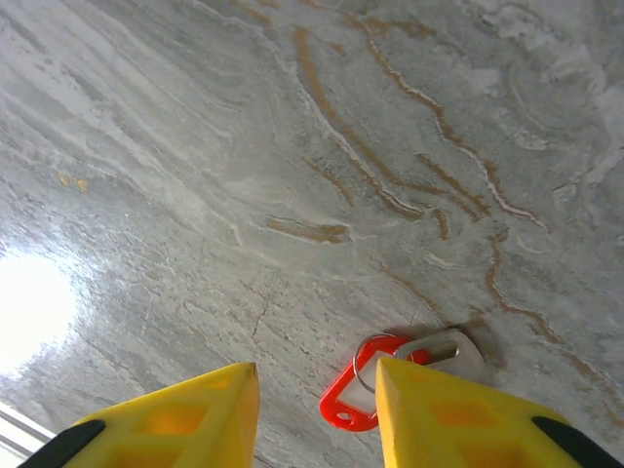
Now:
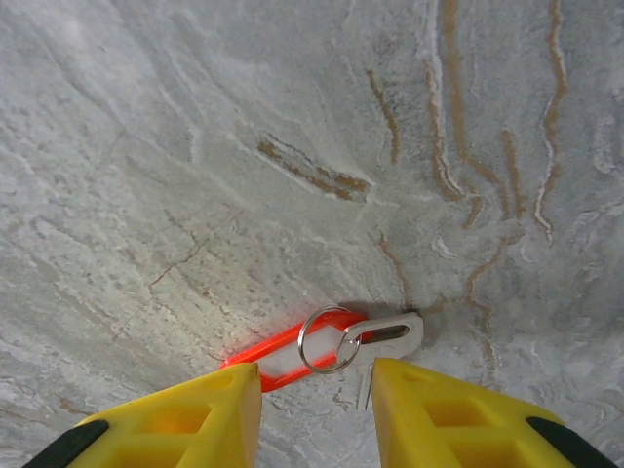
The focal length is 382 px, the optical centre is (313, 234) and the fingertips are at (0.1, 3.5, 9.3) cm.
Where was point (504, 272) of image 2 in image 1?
[520, 270]
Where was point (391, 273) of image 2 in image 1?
[409, 294]
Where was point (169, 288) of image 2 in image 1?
[263, 336]
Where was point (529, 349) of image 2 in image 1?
out of view
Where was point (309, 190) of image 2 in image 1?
[310, 243]
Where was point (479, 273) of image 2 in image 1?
[493, 277]
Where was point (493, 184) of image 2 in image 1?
[441, 195]
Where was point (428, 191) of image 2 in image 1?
[392, 218]
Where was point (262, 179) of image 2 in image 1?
[280, 244]
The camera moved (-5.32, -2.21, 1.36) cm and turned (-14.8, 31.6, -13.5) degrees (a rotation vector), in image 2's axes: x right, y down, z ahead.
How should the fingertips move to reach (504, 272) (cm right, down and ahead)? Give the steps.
Same point in image 1: (520, 270)
Lens distortion: small
Corrected for the turn = (520, 270) rotated by (14.8, -31.6, 13.5) degrees = (292, 189)
Parallax in x = 292 - 504 = -212 px
Pixels from centre = 292 - 313 = -21 px
Depth = (focal length * move right - pixels from centre * move ahead) / parallax = (382 * (-5.32) - (-21) * 1.36) / (-212) = (-2032.24 - (-28.56)) / (-212) = -2003.68 / (-212) = 9.5 cm
Right of the camera = (x - centre x) * depth / focal length = (504 - 313) * 9.5 / 382 = 4.8 cm
Down from the camera = (y - centre y) * depth / focal length = (272 - 234) * 9.5 / 382 = 0.9 cm
Offset = (right, down, depth) - fingertips = (4.8, 0.9, 9.5) - (0.1, 3.5, 9.3) = (4.7, -2.6, 0.2) cm
Between the fingers? no
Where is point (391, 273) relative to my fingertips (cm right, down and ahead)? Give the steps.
Same point in image 1: (409, 294)
Lens distortion: small
Corrected for the turn = (409, 294) rotated by (14.8, -31.6, 13.5) degrees = (188, 188)
Parallax in x = 188 - 391 = -203 px
Pixels from centre = 188 - 313 = -125 px
Depth = (focal length * move right - pixels from centre * move ahead) / parallax = (382 * (-5.32) - (-125) * 1.36) / (-203) = (-2032.24 - (-170)) / (-203) = -1862.24 / (-203) = 9.2 cm
Right of the camera = (x - centre x) * depth / focal length = (391 - 313) * 9.2 / 382 = 1.9 cm
Down from the camera = (y - centre y) * depth / focal length = (273 - 234) * 9.2 / 382 = 0.9 cm
Offset = (right, down, depth) - fingertips = (1.9, 0.9, 9.2) - (0.1, 3.5, 9.3) = (1.8, -2.6, -0.1) cm
Between the fingers? no
